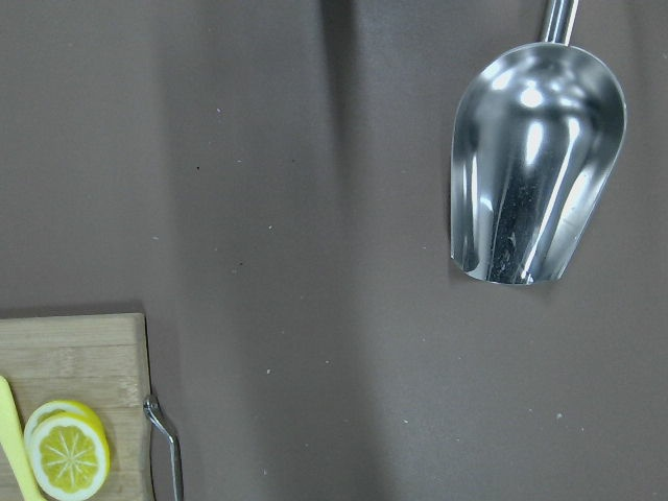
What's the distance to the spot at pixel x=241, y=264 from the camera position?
34.8 cm
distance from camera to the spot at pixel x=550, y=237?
30.0 cm
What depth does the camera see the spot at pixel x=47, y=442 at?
33.2 cm
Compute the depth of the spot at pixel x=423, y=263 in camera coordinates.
33.5 cm
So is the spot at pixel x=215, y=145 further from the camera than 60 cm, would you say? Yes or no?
No
